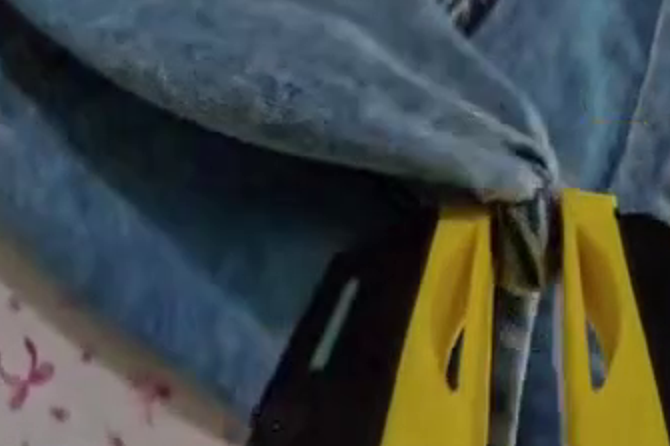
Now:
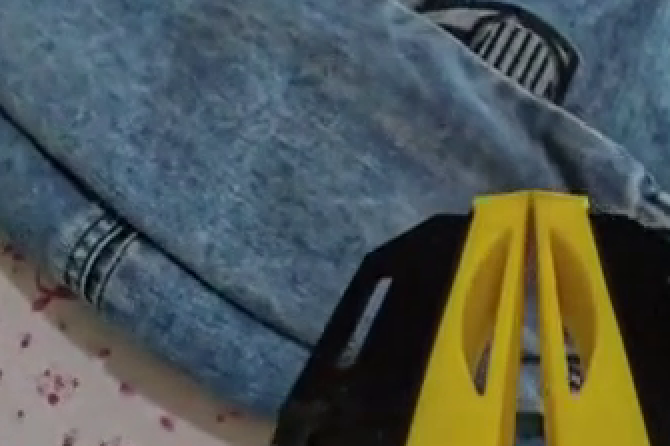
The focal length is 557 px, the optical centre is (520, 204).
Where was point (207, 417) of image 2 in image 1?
[49, 300]
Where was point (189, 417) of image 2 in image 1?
[33, 298]
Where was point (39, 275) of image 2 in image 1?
out of view
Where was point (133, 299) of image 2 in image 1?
out of view
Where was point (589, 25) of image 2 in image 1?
out of view
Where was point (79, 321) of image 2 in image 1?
out of view
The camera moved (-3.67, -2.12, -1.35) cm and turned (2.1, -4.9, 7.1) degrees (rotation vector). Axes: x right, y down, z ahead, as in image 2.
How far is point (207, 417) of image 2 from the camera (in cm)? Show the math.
Match in image 1: (49, 300)
Lens distortion: too large to triangulate
Depth ≈ 21.4 cm
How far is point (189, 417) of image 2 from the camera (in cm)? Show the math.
Match in image 1: (33, 298)
Lens distortion: too large to triangulate
Depth ≈ 21.2 cm
